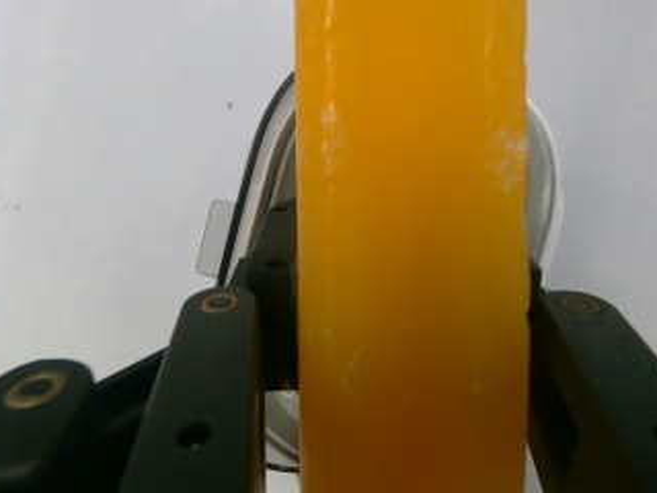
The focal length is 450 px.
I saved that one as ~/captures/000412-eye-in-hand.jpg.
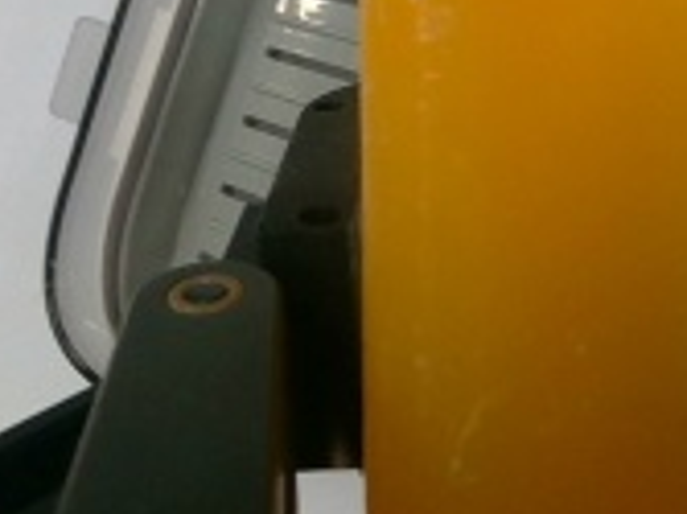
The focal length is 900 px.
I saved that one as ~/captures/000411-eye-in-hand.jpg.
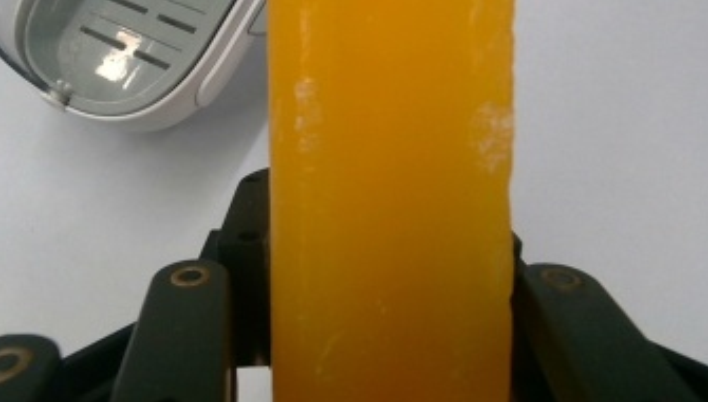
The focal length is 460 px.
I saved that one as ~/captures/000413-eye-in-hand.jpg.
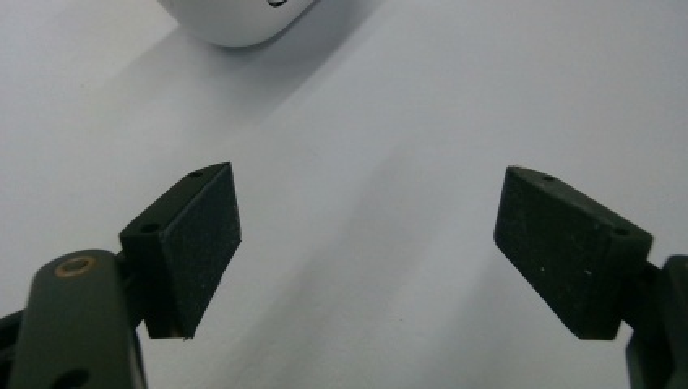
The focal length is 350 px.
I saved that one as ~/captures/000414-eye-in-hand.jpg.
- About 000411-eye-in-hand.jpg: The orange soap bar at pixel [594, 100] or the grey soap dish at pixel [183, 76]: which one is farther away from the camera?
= grey soap dish
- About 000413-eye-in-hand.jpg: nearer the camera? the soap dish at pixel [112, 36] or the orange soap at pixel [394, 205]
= orange soap
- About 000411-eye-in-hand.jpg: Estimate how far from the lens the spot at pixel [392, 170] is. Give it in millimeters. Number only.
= 70
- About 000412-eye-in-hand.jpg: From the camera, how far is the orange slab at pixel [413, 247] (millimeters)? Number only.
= 69
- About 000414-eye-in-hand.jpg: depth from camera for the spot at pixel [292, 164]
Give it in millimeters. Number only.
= 180
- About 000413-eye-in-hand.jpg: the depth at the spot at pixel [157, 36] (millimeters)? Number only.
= 168
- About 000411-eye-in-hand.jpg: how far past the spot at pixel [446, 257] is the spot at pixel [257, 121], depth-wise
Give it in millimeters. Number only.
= 137
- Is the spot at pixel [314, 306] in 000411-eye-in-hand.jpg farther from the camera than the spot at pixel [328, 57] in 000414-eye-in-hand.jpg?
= No
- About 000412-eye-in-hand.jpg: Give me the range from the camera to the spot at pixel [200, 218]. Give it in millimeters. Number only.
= 186
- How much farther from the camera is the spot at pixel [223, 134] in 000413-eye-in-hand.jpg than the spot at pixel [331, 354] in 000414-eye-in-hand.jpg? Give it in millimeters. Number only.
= 59
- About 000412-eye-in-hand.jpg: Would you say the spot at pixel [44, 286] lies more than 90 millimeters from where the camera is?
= Yes
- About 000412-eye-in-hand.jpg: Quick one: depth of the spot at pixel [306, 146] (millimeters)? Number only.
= 70
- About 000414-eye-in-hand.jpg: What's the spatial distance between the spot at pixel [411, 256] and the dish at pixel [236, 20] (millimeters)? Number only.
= 136
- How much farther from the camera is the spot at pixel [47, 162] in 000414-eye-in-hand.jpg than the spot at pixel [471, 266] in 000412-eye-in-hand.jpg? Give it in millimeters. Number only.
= 114
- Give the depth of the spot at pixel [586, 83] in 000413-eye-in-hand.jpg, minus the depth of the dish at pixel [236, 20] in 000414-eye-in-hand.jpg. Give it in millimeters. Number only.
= 56
